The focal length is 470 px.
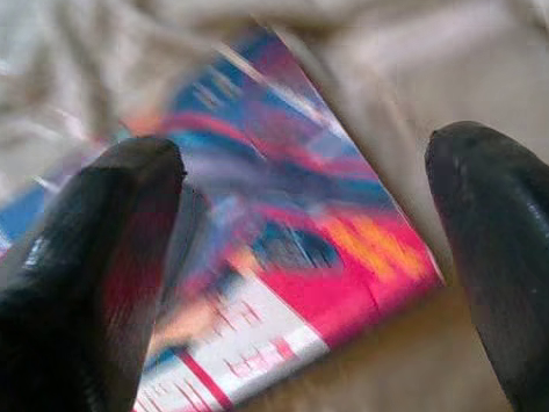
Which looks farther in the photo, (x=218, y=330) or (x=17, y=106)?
(x=17, y=106)

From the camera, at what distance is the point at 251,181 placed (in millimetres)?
200

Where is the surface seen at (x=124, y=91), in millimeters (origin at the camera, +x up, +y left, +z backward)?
(62, 81, -253)

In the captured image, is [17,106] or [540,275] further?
[17,106]

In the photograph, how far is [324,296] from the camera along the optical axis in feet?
0.578

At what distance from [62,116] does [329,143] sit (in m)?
0.158

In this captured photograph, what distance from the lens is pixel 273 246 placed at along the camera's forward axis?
0.617ft

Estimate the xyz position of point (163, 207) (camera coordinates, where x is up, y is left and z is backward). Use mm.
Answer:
(0, 21, -89)

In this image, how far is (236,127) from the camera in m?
0.213

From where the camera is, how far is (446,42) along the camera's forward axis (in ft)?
0.649

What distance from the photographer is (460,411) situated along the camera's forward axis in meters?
0.163

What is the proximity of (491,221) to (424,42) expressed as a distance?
0.155 m

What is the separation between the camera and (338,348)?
17.5 centimetres

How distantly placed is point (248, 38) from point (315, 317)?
142mm

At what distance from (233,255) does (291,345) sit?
0.043 metres

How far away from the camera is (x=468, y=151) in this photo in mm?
80

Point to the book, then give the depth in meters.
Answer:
[281,264], 0.185 meters

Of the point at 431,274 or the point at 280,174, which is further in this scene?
the point at 280,174
